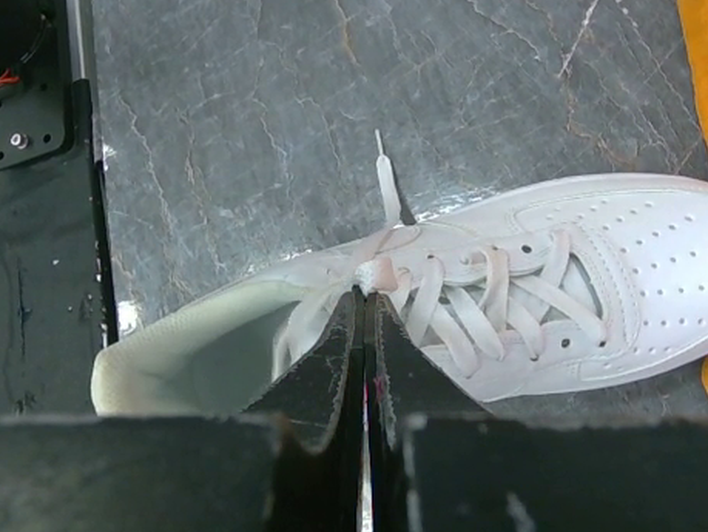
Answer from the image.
Question: Looking at this photo, what's the depth of point (168, 310) in inches? Answer in a sentence.
Answer: Point (168, 310) sits about 14.6 in away.

Question: Looking at this photo, what's the depth of point (312, 330) in inches? Answer in a sentence.
Answer: Point (312, 330) sits about 8.8 in away.

Question: Looking at this photo, what's the depth of point (199, 284) in inches? Answer in a sentence.
Answer: Point (199, 284) sits about 14.4 in away.

Question: Looking at this photo, what's the depth of point (634, 289) in inches? Answer in a sentence.
Answer: Point (634, 289) sits about 9.1 in away.

Question: Looking at this photo, what's the depth of point (33, 190) in inches? Answer in a sentence.
Answer: Point (33, 190) sits about 16.3 in away.

